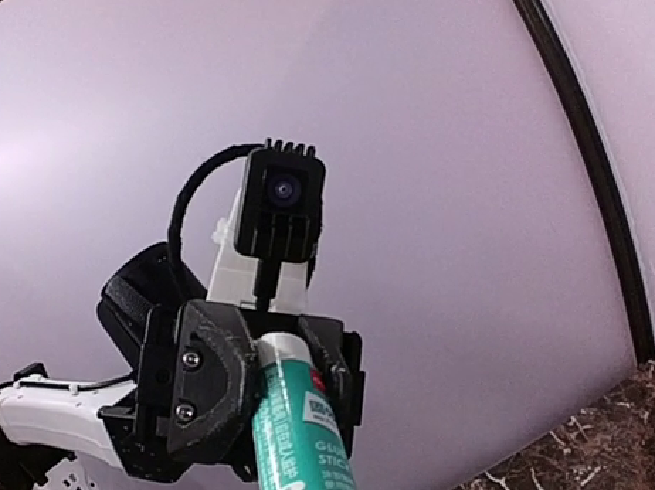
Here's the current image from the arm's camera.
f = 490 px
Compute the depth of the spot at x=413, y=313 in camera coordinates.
0.655m.
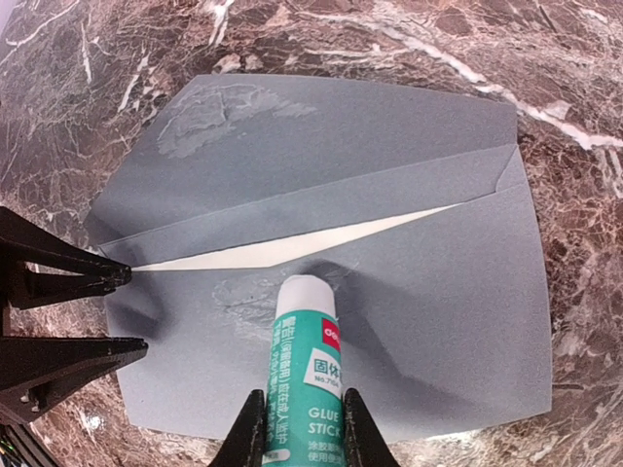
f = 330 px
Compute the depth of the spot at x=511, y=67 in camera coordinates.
0.111m.
